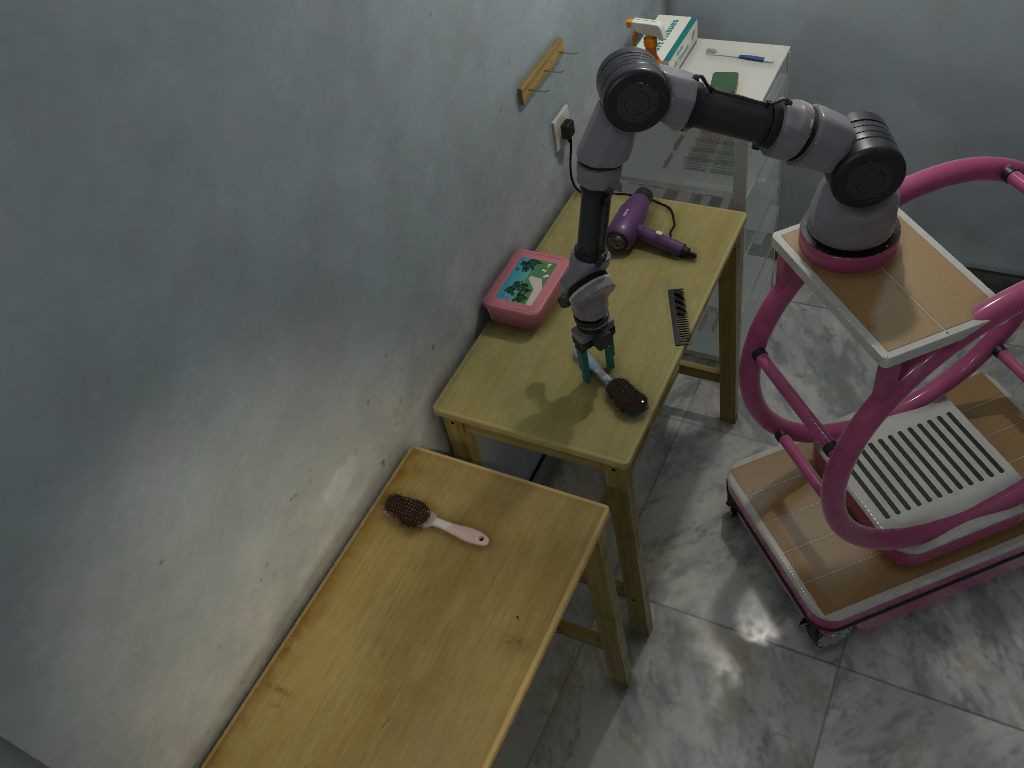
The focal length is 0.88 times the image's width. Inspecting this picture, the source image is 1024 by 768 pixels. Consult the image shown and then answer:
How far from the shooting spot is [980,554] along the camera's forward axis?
2130mm

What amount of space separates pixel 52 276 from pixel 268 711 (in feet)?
2.811

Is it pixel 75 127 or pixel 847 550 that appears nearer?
pixel 75 127

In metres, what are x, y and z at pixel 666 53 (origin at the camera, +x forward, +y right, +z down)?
(2.372, 0.405, -0.866)

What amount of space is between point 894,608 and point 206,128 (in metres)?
1.834

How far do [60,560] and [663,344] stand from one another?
1.236 m

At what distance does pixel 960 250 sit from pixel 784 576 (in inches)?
51.38

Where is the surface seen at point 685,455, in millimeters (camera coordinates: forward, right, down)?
(2680, 514, 212)

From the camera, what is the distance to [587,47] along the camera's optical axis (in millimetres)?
2240

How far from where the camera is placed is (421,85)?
1.632m

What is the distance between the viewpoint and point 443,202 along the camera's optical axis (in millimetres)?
1798

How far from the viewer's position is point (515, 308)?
6.558ft

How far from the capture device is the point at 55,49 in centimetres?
98.7

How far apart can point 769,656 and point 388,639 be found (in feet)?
3.577

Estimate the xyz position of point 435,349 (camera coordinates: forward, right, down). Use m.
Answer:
(1.911, -0.161, -0.073)

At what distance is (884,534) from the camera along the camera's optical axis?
202.4cm

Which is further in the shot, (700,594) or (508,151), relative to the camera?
(700,594)

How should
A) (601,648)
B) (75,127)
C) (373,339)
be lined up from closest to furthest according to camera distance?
1. (75,127)
2. (373,339)
3. (601,648)

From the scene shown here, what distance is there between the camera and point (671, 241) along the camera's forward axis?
2105 millimetres

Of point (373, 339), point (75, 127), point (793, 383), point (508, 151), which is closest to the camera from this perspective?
point (75, 127)

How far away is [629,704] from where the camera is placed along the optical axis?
87.33 inches

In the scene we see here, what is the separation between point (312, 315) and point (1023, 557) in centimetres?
180.4

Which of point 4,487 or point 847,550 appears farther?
point 847,550
